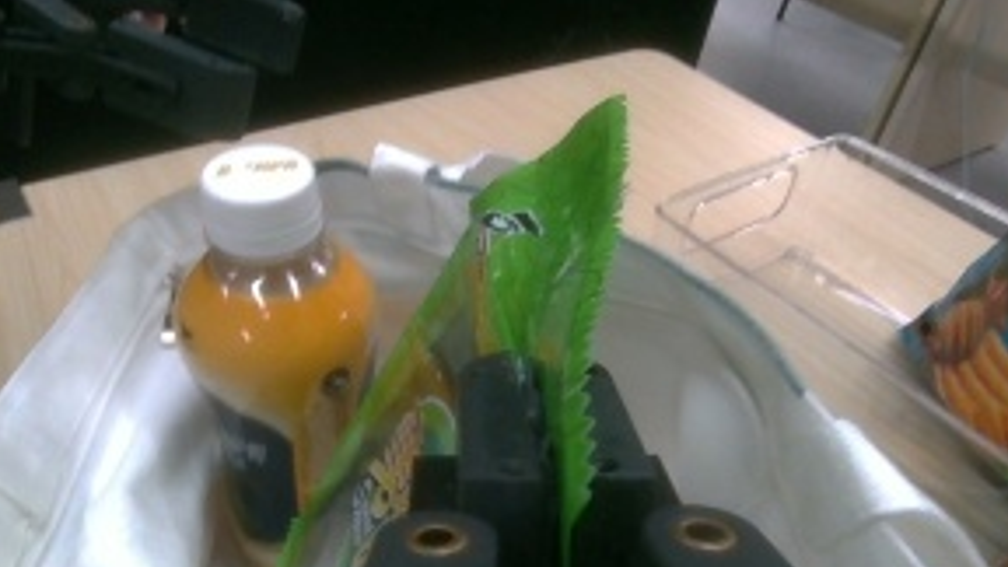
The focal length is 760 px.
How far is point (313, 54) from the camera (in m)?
1.306
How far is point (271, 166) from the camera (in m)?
0.197
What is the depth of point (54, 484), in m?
0.232
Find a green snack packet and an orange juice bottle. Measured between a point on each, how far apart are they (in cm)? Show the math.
Green snack packet: pixel (512, 299), depth ≈ 11.3 cm
Orange juice bottle: pixel (274, 299), depth ≈ 20.7 cm
Offset across the image ≈ 5.8 cm
Depth offset = 20.7 - 11.3 = 9.4 cm
Total distance = sqrt(offset across the image^2 + depth offset^2) = sqrt(5.8^2 + 9.4^2) = 11.0 cm
